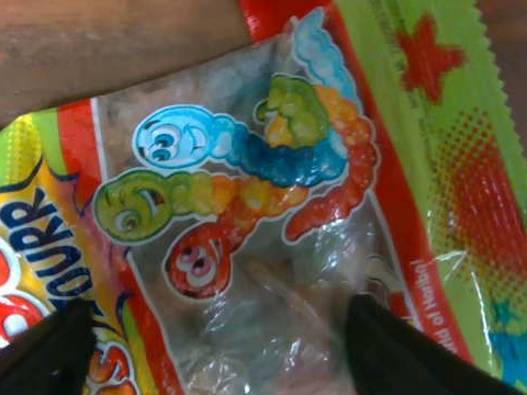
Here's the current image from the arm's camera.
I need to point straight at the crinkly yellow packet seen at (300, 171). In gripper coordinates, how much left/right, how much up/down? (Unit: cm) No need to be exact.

2 cm right, 4 cm up

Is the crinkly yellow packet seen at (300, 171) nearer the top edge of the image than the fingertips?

yes

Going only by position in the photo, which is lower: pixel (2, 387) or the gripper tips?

pixel (2, 387)

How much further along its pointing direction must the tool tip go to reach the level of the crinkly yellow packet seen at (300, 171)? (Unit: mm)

15 mm

